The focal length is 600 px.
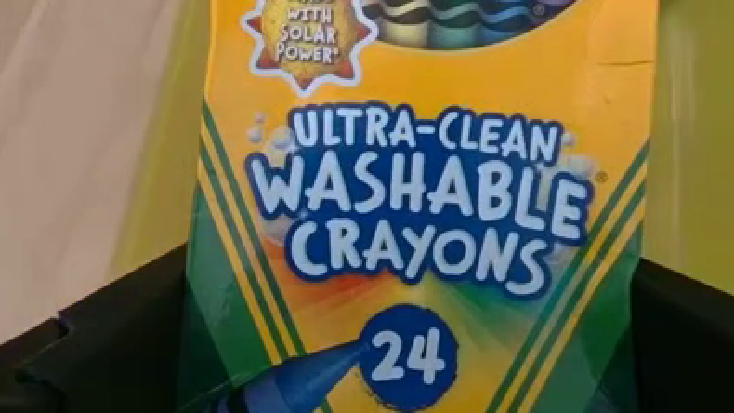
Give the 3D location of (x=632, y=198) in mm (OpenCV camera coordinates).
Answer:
(40, -1, 92)

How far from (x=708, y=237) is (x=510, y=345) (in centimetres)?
8.1

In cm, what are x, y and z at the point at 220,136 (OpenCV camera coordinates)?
(-2.2, -1.1, 9.1)

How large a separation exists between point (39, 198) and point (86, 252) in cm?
2.3

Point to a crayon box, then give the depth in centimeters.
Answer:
[426, 140], 9.1 centimeters

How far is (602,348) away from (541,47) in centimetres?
4.6

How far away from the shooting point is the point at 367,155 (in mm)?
91

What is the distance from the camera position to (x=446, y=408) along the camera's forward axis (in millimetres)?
90

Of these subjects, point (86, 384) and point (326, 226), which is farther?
point (326, 226)

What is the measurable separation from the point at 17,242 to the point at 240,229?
0.11m

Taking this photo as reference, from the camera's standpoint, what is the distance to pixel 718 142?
5.85 inches

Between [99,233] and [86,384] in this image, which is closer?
[86,384]

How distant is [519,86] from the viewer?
0.302ft

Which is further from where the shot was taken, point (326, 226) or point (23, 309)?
point (23, 309)

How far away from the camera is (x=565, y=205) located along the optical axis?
0.09m

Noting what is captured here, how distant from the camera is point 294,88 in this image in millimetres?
92

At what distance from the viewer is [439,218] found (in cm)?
9.1

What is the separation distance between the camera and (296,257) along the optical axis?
0.295 ft
